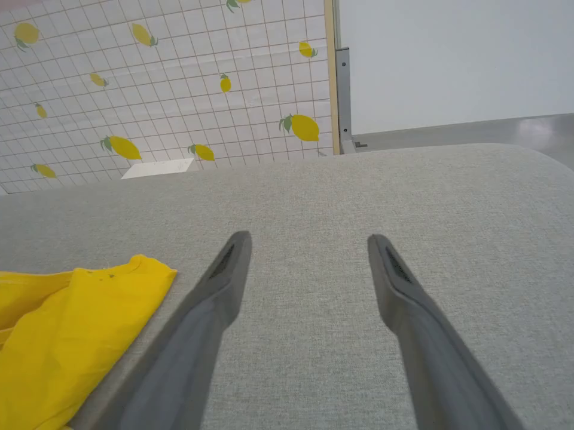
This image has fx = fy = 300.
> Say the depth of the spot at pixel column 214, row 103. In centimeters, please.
From the lens, the spot at pixel column 214, row 103 is about 84.1 centimeters away.
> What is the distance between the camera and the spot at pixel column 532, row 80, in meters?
From where the picture was taken, the spot at pixel column 532, row 80 is about 0.899 meters away.
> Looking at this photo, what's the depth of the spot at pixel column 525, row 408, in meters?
The depth of the spot at pixel column 525, row 408 is 0.156 meters.
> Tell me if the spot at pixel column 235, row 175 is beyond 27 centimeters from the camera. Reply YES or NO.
YES
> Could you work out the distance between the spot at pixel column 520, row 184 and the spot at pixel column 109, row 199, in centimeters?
Measured in 3D, the distance from the spot at pixel column 520, row 184 to the spot at pixel column 109, row 199 is 51.5 centimeters.
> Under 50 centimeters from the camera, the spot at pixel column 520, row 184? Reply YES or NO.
YES
